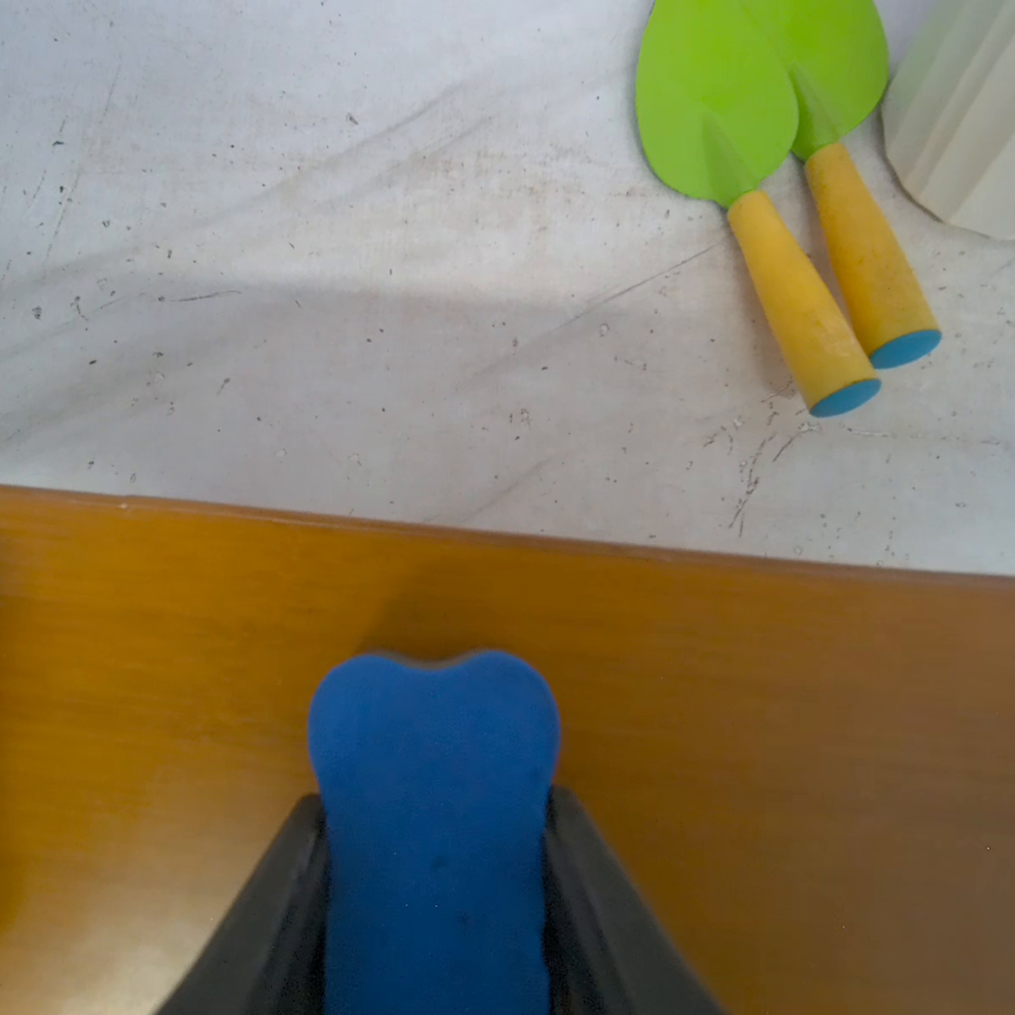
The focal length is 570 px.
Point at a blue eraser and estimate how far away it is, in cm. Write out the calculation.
Location: (432, 743)
Edge pixels: (327, 834), (542, 834)
Apparent span = 542 − 327 = 215 px
Real span ≈ 3.1 cm
Depth = focal length × real span ÷ apparent span = 570 × 3.1 ÷ 215 = 8.2 cm
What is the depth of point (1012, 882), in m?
0.097
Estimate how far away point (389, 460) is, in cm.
26.1
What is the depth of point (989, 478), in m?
0.253
